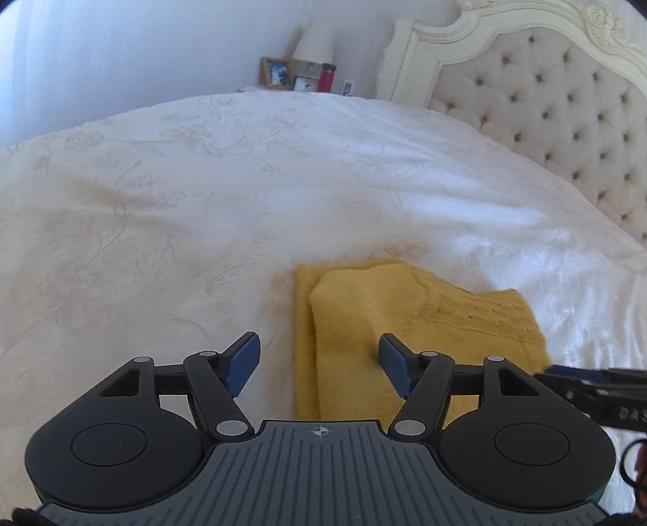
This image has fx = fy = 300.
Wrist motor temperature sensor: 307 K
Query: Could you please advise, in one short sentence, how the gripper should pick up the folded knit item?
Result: Please pinch a folded edge gently and lift slowly so the knit does not snag or stretch.
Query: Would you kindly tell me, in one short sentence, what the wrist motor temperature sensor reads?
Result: The wrist motor temperature sensor reads 307 K.
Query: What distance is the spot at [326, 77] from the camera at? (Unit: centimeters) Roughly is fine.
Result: 108
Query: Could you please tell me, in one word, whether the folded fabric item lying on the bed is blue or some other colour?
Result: Yellow
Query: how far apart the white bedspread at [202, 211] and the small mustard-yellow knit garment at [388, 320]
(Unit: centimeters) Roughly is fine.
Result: 18
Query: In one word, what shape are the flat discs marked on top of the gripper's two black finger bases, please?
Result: Circular
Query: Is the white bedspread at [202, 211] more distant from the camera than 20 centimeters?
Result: yes
